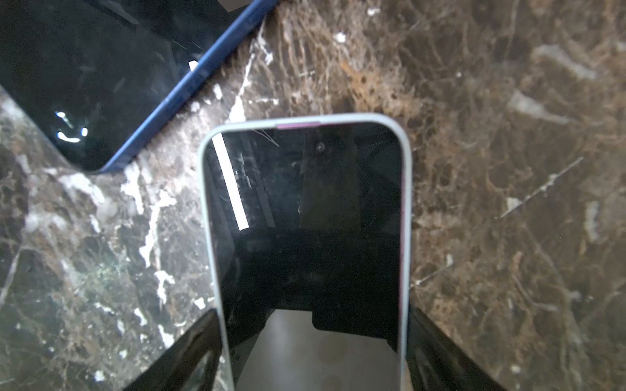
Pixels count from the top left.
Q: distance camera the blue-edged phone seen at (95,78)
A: Around 77 mm.
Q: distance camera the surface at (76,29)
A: Around 74 mm.
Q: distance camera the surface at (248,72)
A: Around 81 mm.
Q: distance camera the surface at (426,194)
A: Around 87 mm.
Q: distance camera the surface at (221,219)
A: Around 88 mm.
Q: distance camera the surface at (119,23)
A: Around 73 mm.
